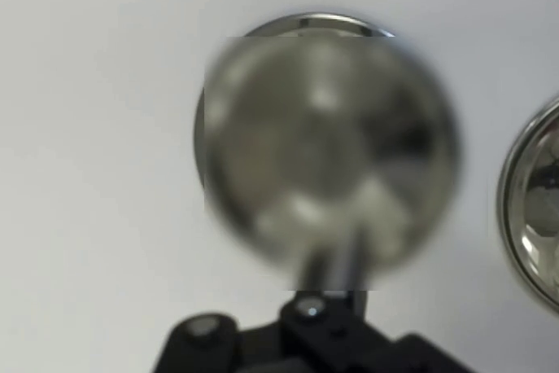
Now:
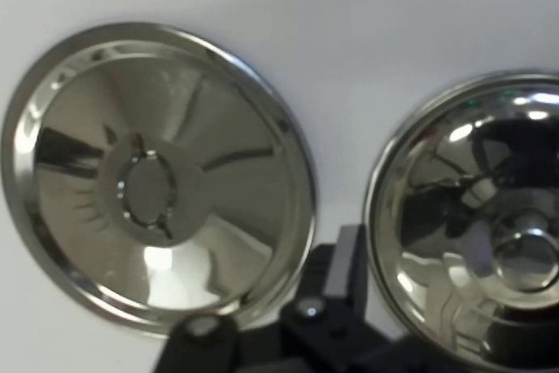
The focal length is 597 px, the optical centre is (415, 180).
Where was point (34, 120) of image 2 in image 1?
[230, 93]
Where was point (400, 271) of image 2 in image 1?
[524, 235]
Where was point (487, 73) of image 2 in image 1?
out of view
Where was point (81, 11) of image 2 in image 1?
[279, 5]
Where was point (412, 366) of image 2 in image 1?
on the gripper
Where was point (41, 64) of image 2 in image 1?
[241, 47]
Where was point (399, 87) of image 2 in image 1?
[542, 79]
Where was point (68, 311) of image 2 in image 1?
[236, 255]
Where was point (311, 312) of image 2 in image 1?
on the gripper
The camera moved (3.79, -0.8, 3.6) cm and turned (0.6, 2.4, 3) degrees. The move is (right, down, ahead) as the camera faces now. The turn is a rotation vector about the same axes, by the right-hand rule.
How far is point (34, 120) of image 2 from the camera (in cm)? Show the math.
In image 1: (230, 93)
Lens distortion: small
With the camera's turn undone = (230, 93) rotated by (-0.6, -2.4, -3) degrees = (198, 109)
Parallax in x = 198 - 34 = 164 px
Pixels from centre = 198 - 415 = -217 px
Depth = (focal length * move right - pixels from centre * move ahead) / parallax = (597 * 3.79 - (-217) * 3.6) / 164 = (2262.63 - (-781.2)) / 164 = 3043.83 / 164 = 18.6 cm
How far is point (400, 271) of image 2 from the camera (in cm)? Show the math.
In image 1: (524, 235)
Lens distortion: small
With the camera's turn undone = (524, 235) rotated by (-0.6, -2.4, -3) degrees = (501, 236)
Parallax in x = 501 - 400 = 101 px
Pixels from centre = 501 - 415 = 86 px
Depth = (focal length * move right - pixels from centre * move ahead) / parallax = (597 * 3.79 - 86 * 3.6) / 101 = (2262.63 - 309.6) / 101 = 1953.03 / 101 = 19.3 cm
